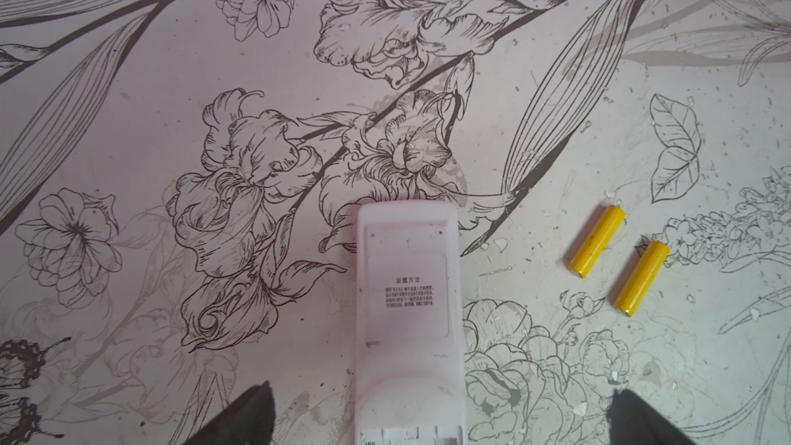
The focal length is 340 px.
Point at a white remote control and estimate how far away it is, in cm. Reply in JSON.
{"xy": [408, 328], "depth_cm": 17.7}
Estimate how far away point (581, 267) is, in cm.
19.1
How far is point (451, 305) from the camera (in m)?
0.180
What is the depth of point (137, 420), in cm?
18.1
